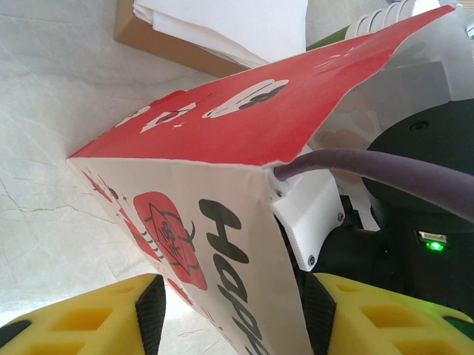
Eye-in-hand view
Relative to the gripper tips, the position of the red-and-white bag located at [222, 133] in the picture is higher.
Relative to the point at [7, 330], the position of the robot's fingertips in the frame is higher.
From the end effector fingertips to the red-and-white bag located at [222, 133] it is 5cm.
